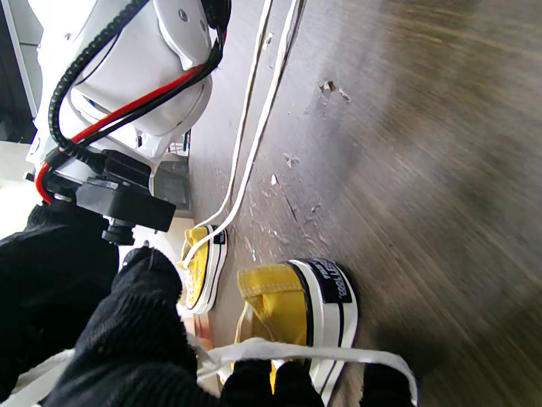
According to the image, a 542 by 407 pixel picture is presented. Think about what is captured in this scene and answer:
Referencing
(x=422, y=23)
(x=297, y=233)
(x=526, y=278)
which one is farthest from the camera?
(x=297, y=233)

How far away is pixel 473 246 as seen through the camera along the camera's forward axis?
0.115 meters

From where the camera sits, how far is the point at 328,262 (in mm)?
188

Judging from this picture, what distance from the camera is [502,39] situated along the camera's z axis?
0.362 feet

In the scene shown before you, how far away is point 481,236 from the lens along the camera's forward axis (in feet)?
0.370

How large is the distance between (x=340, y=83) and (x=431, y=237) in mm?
112

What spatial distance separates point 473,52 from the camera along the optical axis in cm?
11.9

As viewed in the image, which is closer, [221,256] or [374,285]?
[374,285]

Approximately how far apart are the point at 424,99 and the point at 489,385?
0.359ft

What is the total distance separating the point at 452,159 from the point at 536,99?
3.0cm

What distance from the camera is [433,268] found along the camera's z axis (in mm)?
130

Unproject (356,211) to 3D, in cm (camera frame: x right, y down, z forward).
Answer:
(4.7, 0.5, 17.8)

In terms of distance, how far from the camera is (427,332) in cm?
13.1

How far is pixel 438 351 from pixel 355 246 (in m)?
0.065

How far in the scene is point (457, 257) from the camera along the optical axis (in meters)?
0.121

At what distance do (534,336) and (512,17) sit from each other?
3.88 inches

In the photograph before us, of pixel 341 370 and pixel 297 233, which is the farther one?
pixel 297 233

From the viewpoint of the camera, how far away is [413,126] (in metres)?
0.143

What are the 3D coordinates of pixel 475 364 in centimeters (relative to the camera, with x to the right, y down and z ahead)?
(7.1, 5.6, 11.1)

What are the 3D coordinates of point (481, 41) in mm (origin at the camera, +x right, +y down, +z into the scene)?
(72, -56, 117)

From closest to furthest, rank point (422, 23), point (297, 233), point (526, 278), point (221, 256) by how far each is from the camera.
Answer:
point (526, 278) < point (422, 23) < point (297, 233) < point (221, 256)

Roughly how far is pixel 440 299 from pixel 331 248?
0.262 feet
